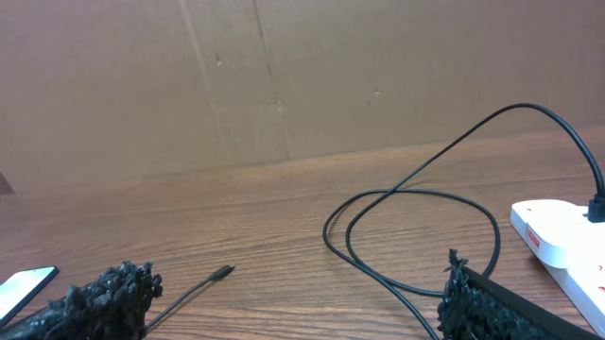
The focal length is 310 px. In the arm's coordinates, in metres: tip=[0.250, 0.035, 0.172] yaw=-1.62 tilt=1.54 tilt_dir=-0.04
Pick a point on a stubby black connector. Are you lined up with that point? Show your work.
Stubby black connector: at (597, 203)
Spot straight below the gripper: below the picture
Offset right in the picture ≈ 0.242 m
Offset up in the picture ≈ 0.160 m
Picture right, in the arm's axes = (cos(yaw), sin(yaw)) = (cos(-1.62), sin(-1.62)) = (-0.049, -0.999)
Picture up, in the arm's axes = (-sin(yaw), cos(yaw)) = (0.999, -0.049)
Move = offset right × picture right + offset up × picture up = 0.242 × (-0.049, -0.999) + 0.160 × (0.999, -0.049) = (0.148, -0.250) m
Goal = tip + move = (0.250, 0.035) + (0.148, -0.250) = (0.398, -0.215) m
Distance to move = √(0.148² + (-0.250)²) = 0.291 m
Lined up (within 0.02 m)? 0.291 ≥ 0.02, so no
